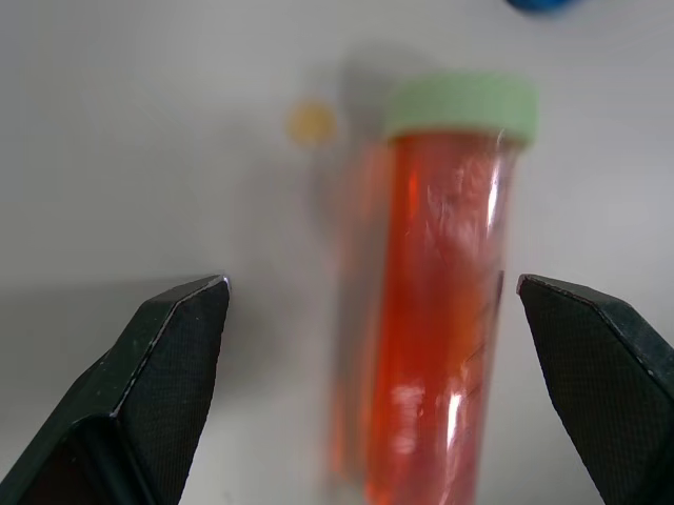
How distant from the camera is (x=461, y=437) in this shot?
0.346ft

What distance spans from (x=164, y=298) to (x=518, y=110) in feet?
0.322

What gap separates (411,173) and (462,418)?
0.204 ft

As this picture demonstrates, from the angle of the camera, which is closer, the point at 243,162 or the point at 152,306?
the point at 152,306

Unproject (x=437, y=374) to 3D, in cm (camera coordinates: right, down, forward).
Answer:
(2.5, 2.9, 10.1)

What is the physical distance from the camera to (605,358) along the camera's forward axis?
7.0 cm

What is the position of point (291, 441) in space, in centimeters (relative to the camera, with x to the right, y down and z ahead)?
(-1.3, 5.7, 12.7)

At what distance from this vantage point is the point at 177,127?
0.116 metres

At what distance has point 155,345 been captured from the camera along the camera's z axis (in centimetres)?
6.5

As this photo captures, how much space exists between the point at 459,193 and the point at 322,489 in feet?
0.324

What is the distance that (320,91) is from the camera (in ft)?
0.410

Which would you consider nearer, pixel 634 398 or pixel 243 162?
pixel 634 398

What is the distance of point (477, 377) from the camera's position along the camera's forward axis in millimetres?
105

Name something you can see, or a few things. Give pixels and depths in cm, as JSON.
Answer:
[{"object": "red tube", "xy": [437, 316], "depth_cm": 10.1}]

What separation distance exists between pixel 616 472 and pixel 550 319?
3.0 centimetres

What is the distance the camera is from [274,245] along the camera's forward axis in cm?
12.2

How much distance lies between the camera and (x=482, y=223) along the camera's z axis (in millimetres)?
99

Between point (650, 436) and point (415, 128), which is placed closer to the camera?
point (650, 436)
